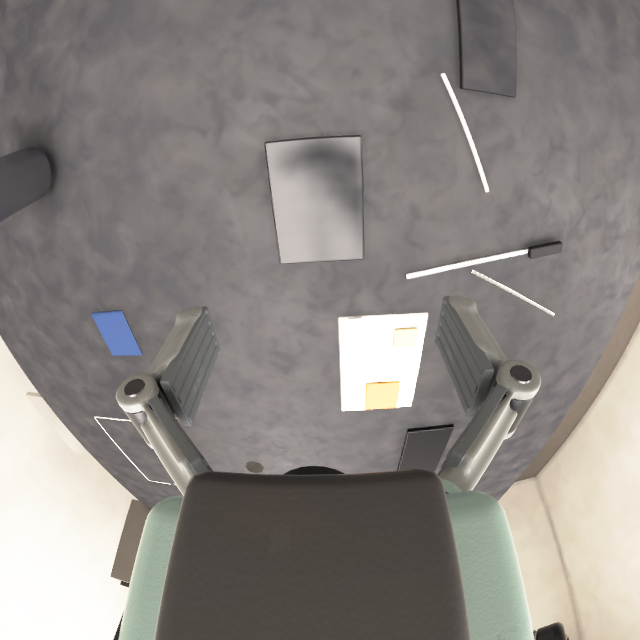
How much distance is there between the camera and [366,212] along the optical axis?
31.4 centimetres

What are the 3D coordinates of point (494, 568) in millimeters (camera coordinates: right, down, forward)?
(28, 40, 37)

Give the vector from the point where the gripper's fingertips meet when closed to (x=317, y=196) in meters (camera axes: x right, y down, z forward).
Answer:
(-0.005, -0.120, 0.163)

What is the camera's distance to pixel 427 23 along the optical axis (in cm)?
19.7

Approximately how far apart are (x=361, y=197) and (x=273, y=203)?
8.6 centimetres

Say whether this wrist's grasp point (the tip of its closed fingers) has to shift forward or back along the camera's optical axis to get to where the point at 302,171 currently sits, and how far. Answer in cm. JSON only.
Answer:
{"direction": "forward", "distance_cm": 14.8}

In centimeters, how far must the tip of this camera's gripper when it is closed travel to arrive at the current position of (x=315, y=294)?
23.8

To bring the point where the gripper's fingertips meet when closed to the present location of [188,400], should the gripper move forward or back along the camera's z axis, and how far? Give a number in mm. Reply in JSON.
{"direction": "back", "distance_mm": 29}

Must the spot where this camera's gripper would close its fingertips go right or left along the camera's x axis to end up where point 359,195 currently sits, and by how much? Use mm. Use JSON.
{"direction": "right", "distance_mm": 36}

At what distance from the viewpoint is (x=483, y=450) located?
0.248 feet

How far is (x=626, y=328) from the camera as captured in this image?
56.05 inches

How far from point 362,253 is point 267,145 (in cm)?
14.6

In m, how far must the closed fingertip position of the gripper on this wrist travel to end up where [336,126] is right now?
0.22

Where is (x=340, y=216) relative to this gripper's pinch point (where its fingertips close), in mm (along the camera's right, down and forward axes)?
(18, -103, 175)

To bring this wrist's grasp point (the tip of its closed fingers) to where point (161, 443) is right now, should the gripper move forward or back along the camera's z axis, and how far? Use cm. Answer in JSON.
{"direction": "back", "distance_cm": 5.3}

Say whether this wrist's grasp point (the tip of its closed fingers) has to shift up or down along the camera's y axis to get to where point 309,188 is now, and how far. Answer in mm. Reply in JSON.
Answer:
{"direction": "up", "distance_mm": 126}

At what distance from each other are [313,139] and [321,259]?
0.12 meters

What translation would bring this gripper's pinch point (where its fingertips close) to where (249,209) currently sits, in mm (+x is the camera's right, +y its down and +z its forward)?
(-73, -112, 175)

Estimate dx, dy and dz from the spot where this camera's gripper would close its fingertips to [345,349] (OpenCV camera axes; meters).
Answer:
(0.030, 0.036, 0.281)

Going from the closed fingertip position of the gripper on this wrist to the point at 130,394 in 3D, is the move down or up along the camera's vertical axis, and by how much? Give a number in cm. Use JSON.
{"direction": "down", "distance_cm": 2.2}
